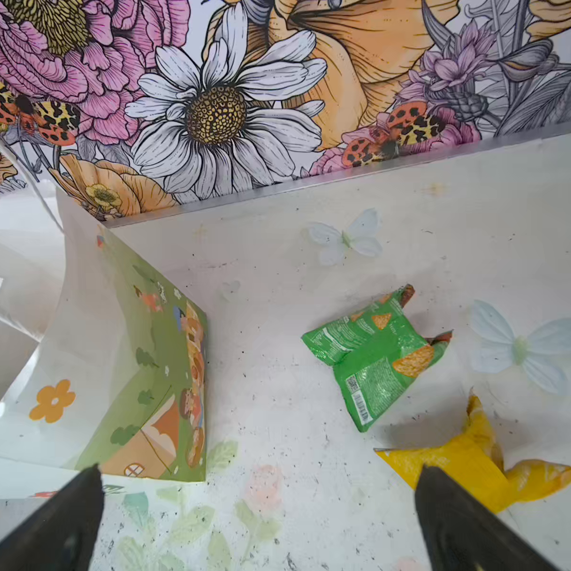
If paper is unrolled rightward across the image from beyond both, which of the yellow snack at (x=468, y=459) or the green snack at (x=369, y=356) vanishes under it first?
the green snack
If the arm is centered on the yellow snack at (x=468, y=459) and needs to be centered on the green snack at (x=369, y=356), does it move left or right in the camera view?
left
Printing this photo line by line beginning at the top, would the yellow snack at (x=468, y=459) start printing earlier than the green snack at (x=369, y=356)?
no
